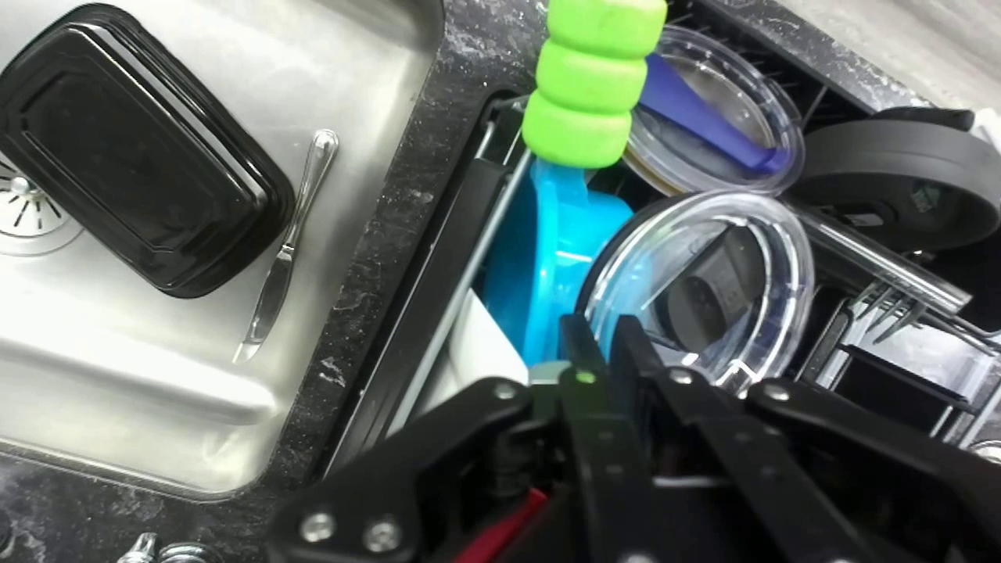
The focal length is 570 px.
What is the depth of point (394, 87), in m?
0.484
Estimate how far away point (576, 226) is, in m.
0.197
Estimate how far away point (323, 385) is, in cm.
41.3
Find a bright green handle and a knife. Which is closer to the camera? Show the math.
Bright green handle: at (583, 101), depth ≈ 18.7 cm
Knife: at (290, 242), depth ≈ 51.4 cm
Compare the depths: 18.7 < 51.4
Answer: bright green handle
